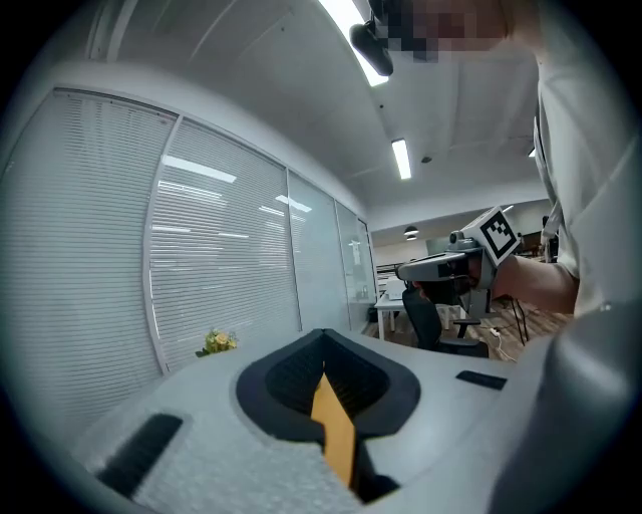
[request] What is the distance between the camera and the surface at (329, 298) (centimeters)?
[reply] roughly 180.0 centimeters
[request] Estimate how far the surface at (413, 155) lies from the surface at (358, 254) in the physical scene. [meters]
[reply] roughly 2.460 meters
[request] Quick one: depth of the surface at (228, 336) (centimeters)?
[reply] roughly 45.4 centimeters
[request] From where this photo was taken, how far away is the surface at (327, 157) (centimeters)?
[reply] roughly 232.9 centimeters
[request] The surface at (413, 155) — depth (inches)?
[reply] roughly 100.3 inches
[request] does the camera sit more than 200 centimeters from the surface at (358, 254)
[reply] yes
